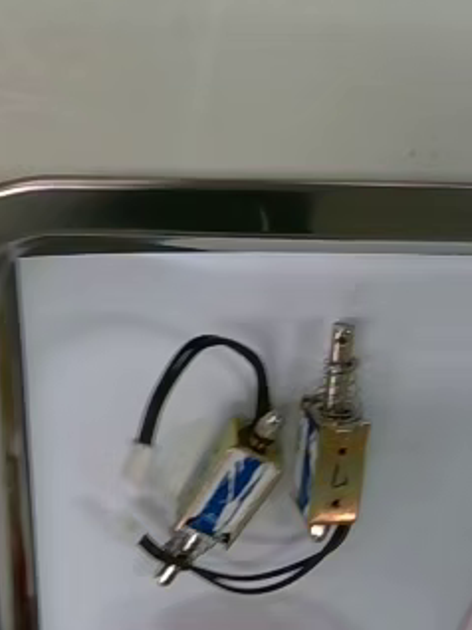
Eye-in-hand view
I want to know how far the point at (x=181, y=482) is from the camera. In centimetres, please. 21.0
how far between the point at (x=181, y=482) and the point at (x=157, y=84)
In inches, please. 4.1
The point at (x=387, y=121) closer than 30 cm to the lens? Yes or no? Yes
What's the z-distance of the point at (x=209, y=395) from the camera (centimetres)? 20.1
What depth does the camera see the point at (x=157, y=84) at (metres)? 0.175
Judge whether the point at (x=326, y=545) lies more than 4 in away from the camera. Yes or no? Yes
